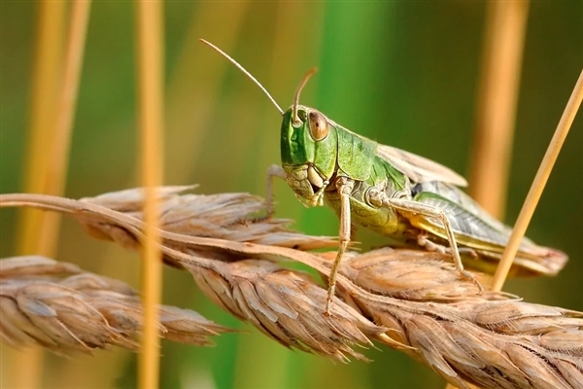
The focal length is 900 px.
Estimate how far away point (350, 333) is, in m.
0.032
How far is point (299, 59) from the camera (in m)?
0.046
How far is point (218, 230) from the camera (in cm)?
3.6
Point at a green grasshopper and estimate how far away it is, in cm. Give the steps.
Location: (391, 194)
Endpoints: (201, 40), (554, 273)
Span in the image = √((554 - 201)² + (273 - 40)²) = 423 px
True span ≈ 2.0 cm
Distance from the camera = focal length × true span / span in the image = 900 × 2.0 / 423 = 4.3 cm
